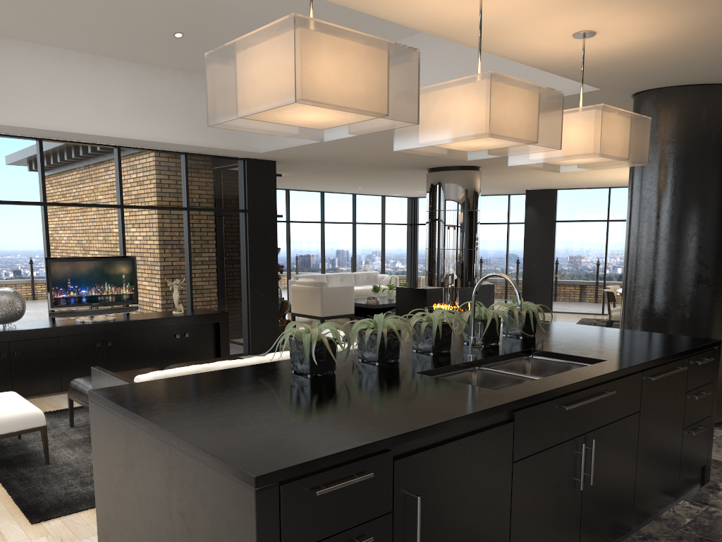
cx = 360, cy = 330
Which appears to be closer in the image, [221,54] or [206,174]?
[221,54]

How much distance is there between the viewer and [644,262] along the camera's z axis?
188 inches

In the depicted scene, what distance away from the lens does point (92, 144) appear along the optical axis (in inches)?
283

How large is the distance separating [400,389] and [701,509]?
80.1 inches

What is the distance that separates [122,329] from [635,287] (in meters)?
5.22

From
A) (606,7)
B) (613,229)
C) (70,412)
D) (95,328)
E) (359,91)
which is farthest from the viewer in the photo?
(613,229)

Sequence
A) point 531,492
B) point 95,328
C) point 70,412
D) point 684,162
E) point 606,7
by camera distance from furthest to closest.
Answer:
point 95,328
point 70,412
point 684,162
point 606,7
point 531,492

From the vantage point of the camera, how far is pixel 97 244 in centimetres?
739

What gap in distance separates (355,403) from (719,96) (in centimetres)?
395

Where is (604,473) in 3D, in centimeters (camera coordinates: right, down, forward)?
(108, 63, 275)

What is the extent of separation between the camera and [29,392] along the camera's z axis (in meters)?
6.42

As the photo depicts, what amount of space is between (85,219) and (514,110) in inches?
239

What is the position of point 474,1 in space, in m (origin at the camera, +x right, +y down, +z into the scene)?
(0.53, -1.54, 2.90)

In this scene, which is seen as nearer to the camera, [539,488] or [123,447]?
[123,447]

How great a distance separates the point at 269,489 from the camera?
154cm

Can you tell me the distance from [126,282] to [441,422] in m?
6.06

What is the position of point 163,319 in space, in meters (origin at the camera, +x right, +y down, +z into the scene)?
(-2.29, -0.13, 7.21)

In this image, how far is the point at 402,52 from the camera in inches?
84.0

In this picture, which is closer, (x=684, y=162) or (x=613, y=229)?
(x=684, y=162)

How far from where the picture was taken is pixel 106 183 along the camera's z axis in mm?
7380

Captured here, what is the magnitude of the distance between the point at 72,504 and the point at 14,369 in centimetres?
308

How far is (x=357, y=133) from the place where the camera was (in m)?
2.46

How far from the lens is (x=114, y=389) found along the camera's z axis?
7.83 feet
